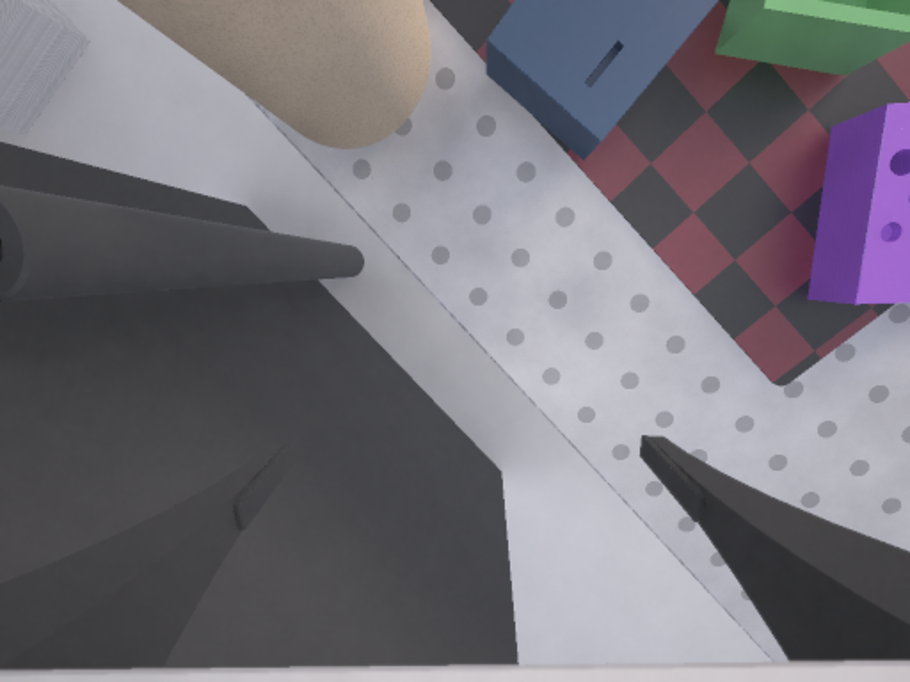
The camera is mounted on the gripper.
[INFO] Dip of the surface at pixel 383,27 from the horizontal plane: 90°
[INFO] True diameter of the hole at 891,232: 1 cm
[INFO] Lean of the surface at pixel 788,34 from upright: 0°
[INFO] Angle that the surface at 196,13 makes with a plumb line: 0°
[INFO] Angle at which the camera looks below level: 78°
